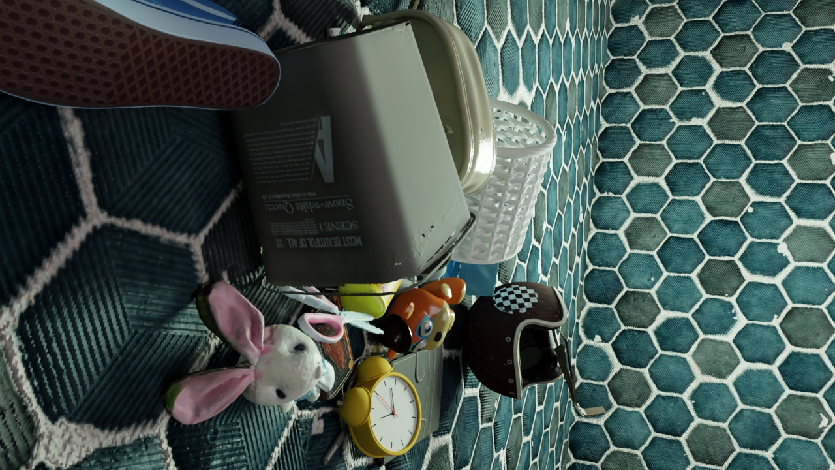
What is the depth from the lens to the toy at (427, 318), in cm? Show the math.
Edge pixels: (379, 326), (465, 294)
Actual size across the line of sight ~ 13.7 cm
Apparent size = sqrt((465 - 379)**2 + (326 - 294)**2) = 92 px
Focal length ~ 600 px
Distance = focal length * actual size / apparent size = 600 * 13.7 / 92 = 89.3 cm
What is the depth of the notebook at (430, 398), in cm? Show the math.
Edge pixels: (408, 354), (435, 431)
Actual size across the line of sight ~ 13.4 cm
Apparent size = sqrt((435 - 408)**2 + (431 - 354)**2) = 82 px
Distance = focal length * actual size / apparent size = 600 * 13.4 / 82 = 98.0 cm
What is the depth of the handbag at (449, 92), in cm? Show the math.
Edge pixels: (367, 15), (477, 190)
Actual size across the line of sight ~ 25.2 cm
Apparent size = sqrt((477 - 367)**2 + (190 - 15)**2) = 207 px
Distance = focal length * actual size / apparent size = 600 * 25.2 / 207 = 73.0 cm
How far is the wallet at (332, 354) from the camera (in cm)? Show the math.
Edge pixels: (323, 324), (332, 398)
Actual size across the line of sight ~ 9.2 cm
Apparent size = sqrt((332 - 323)**2 + (398 - 324)**2) = 75 px
Distance = focal length * actual size / apparent size = 600 * 9.2 / 75 = 73.6 cm
